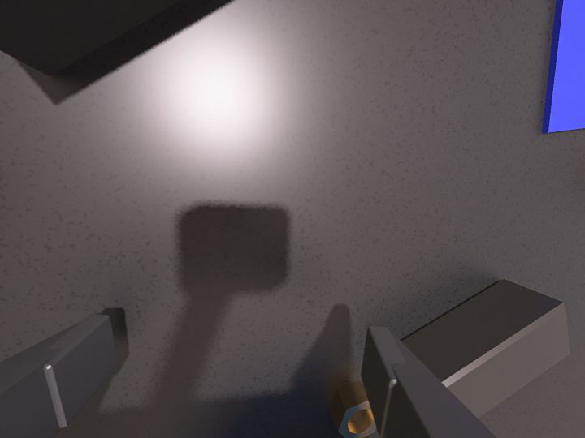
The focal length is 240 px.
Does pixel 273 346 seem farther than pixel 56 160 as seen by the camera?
Yes

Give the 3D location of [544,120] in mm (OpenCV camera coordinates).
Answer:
(117, -46, 112)

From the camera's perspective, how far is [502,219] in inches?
4.64

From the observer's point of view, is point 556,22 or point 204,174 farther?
point 556,22

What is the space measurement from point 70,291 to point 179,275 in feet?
0.108

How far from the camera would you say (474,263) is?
0.390 feet

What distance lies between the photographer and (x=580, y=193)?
0.420 ft

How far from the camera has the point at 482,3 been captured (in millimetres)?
94

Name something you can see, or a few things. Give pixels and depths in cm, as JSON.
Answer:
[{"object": "nut", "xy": [348, 406], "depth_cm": 10.4}, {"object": "block", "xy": [493, 344], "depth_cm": 9.8}]

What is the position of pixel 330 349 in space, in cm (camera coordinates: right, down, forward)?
(1.7, 5.8, 10.7)

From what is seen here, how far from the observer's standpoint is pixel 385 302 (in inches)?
4.33

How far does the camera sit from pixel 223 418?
0.330ft

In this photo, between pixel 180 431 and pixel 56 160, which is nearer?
pixel 56 160

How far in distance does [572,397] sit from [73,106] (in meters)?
0.314

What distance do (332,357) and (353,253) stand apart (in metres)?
0.049

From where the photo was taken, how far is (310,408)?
0.111 m

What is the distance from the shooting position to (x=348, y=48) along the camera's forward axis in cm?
8.5

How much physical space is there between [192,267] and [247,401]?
6.5 centimetres
